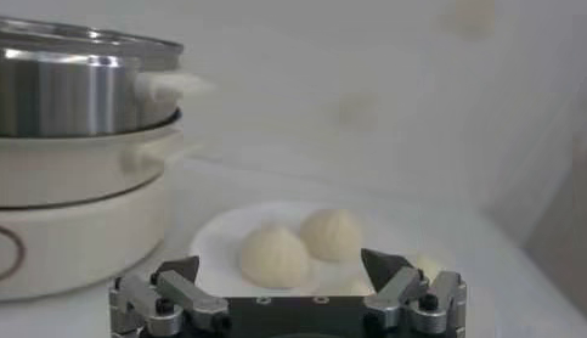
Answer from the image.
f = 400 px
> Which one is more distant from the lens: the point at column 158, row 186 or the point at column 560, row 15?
Out of the point at column 158, row 186 and the point at column 560, row 15, the one further from the camera is the point at column 560, row 15.
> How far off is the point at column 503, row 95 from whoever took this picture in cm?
The point at column 503, row 95 lies at roughly 66.1 cm from the camera.
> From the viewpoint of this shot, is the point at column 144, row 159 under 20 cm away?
No.
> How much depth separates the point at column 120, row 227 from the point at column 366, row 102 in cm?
Relative to the camera, the point at column 366, row 102 is deeper than the point at column 120, row 227 by 35.9 cm.
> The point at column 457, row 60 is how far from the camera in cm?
The camera sees the point at column 457, row 60 at a depth of 65.4 cm.
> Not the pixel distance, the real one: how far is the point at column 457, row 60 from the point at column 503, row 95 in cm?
In the real scene, the point at column 457, row 60 and the point at column 503, row 95 are separated by 9.3 cm, point to point.
